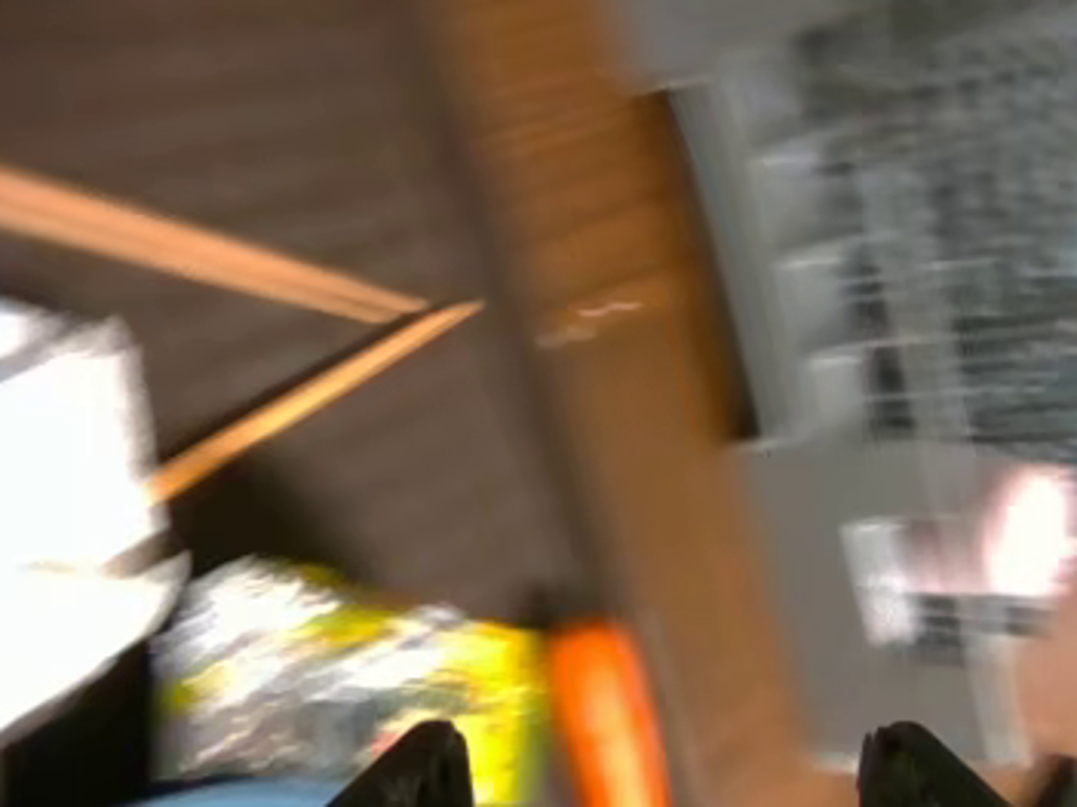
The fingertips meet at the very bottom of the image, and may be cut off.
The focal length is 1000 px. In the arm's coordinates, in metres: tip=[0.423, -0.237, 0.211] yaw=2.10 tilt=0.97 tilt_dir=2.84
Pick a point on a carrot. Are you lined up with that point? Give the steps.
Carrot: pixel (609, 725)
Spot straight below the gripper: (57, 644)
Offset right in the image: about 0.169 m
Offset up in the image: about -0.035 m
Image right, in the arm's axes = (cos(yaw), sin(yaw)) = (cos(2.10), sin(2.10)) = (-0.505, 0.863)
Image up, in the arm's axes = (-sin(yaw), cos(yaw)) = (-0.863, -0.505)
Move = offset right * image right + offset up * image up = 0.169 * (-0.505, 0.863) + (-0.035) * (-0.863, -0.505) = (-0.055, 0.164) m
New position = tip + move = (0.423, -0.237) + (-0.055, 0.164) = (0.368, -0.073) m
Length of the move = sqrt((-0.055)^2 + 0.164^2) = 0.173 m
Lined up (within 0.02 m)? 0.173 >= 0.02, so no
